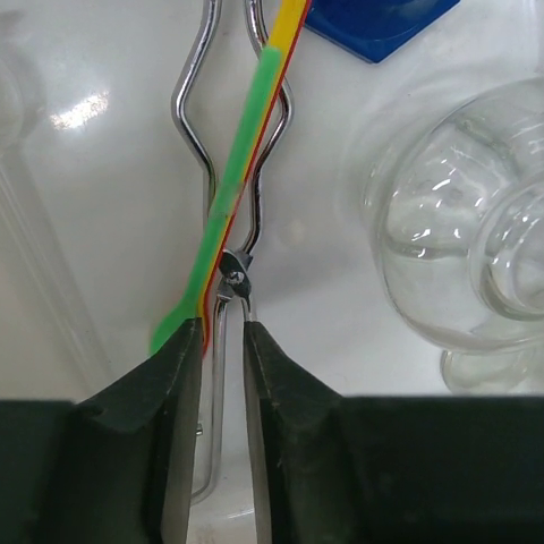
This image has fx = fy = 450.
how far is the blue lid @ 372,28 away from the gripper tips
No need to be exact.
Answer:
The blue lid @ 372,28 is 4in away.
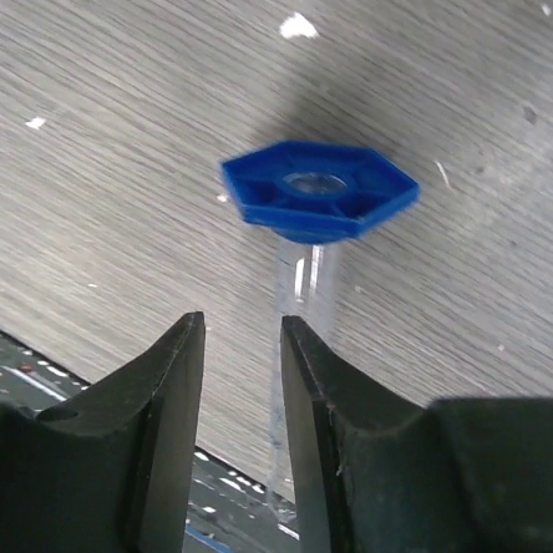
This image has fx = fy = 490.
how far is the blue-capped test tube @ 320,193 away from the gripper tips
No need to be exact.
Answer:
The blue-capped test tube @ 320,193 is 2in away.
